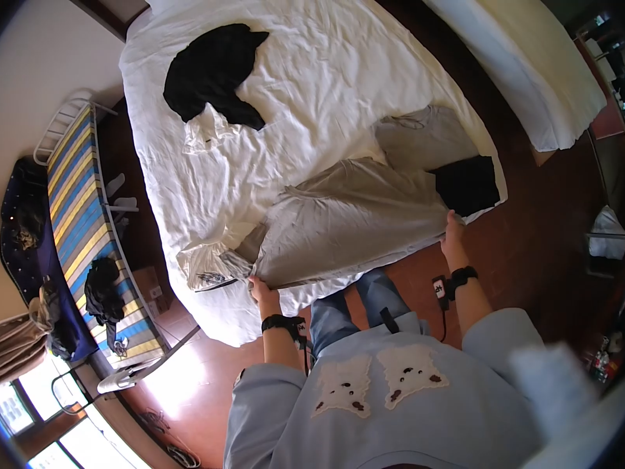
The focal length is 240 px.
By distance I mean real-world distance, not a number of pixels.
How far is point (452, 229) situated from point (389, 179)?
21.2cm

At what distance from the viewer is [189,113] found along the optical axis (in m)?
0.687

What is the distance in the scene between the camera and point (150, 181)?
28.47 inches

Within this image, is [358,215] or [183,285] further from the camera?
[183,285]

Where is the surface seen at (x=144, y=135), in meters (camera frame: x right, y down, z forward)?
(-0.663, -0.387, 0.715)

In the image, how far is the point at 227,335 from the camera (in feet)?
2.359

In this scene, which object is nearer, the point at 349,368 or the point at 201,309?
the point at 349,368

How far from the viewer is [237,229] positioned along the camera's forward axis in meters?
0.674

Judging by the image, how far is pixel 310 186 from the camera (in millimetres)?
591

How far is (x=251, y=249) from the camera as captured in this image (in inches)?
25.27

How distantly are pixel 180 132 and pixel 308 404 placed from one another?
0.869 meters

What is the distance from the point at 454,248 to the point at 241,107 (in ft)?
2.423

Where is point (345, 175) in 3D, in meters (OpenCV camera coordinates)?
(0.082, -0.147, 0.579)

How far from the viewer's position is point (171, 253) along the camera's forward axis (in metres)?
0.724

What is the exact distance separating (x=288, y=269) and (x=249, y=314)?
0.787 ft

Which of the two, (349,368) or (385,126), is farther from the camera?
(385,126)

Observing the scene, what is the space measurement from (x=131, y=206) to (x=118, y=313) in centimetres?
71.8

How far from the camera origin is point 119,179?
4.198 ft

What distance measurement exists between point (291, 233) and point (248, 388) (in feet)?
1.225

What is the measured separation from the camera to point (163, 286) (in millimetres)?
1355

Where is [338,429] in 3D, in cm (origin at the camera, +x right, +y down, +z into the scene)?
(2.7, 19.9, 18.4)

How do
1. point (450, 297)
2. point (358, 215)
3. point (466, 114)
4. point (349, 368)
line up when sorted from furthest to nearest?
1. point (466, 114)
2. point (358, 215)
3. point (450, 297)
4. point (349, 368)

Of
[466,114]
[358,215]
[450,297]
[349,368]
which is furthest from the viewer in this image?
[466,114]
